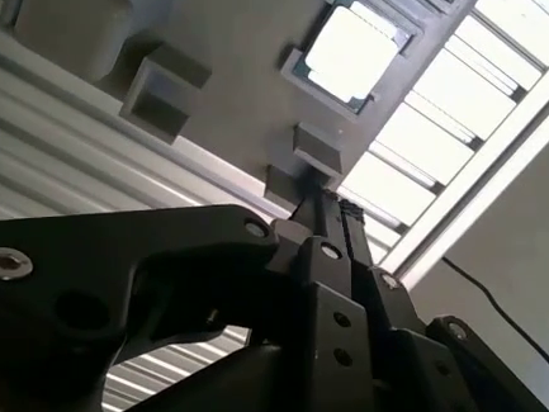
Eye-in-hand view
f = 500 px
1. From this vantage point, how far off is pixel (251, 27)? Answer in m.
approximately 0.297m
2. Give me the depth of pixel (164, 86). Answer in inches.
approximately 12.4in
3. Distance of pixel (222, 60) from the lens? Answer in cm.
approximately 30.7cm
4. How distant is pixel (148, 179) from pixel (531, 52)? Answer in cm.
approximately 26.0cm
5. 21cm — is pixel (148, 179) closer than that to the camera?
no
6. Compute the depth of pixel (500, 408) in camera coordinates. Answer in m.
approximately 0.094m
